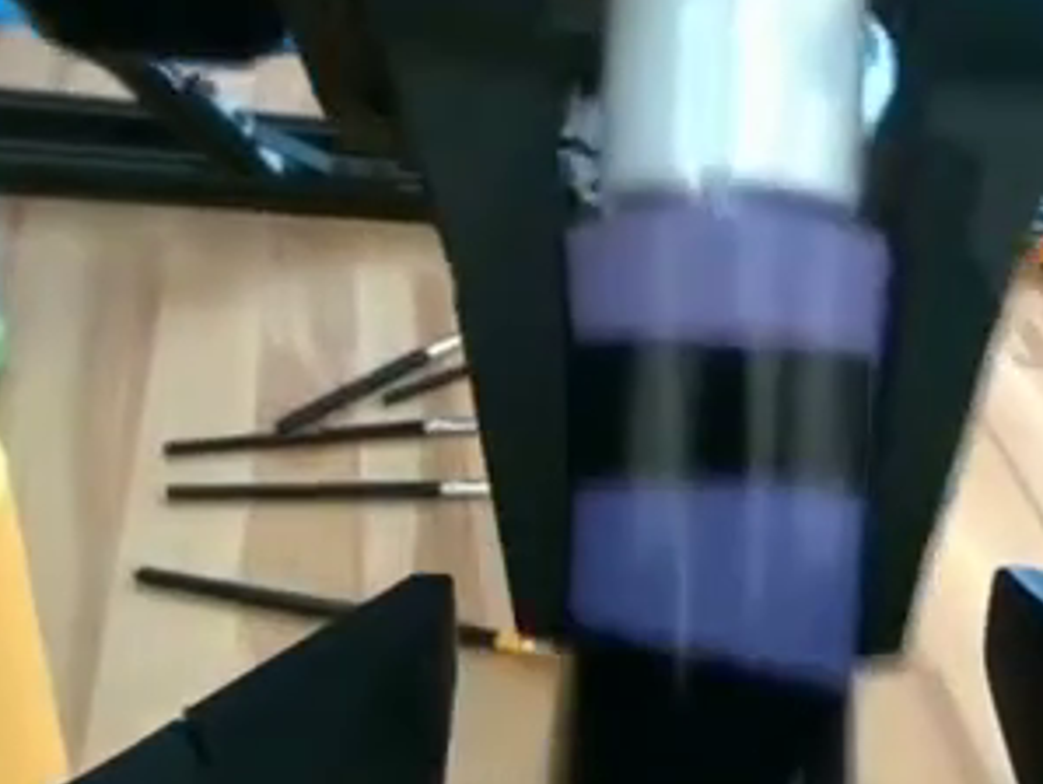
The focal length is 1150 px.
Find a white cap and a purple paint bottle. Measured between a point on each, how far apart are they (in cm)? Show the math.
White cap: pixel (736, 22), depth ≈ 10.4 cm
Purple paint bottle: pixel (729, 264), depth ≈ 10.0 cm
Gap across the image ≈ 2.3 cm
Depth gap = 10.4 - 10.0 = 0.4 cm
Total distance = √(gap across the image² + depth gap²) = √(2.3² + 0.4²) = 2.3 cm
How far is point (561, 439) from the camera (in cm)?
10.8
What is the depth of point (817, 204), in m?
0.103
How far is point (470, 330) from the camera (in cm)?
10.9
